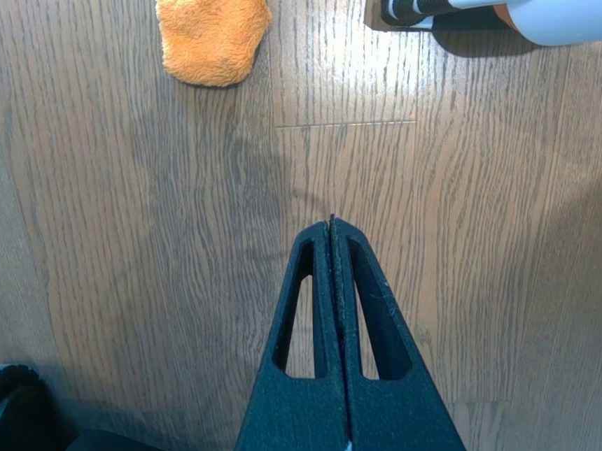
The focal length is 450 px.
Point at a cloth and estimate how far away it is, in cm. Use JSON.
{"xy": [213, 38], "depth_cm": 35.7}
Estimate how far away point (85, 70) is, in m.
0.39
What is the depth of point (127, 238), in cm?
44.5
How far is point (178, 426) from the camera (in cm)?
52.6
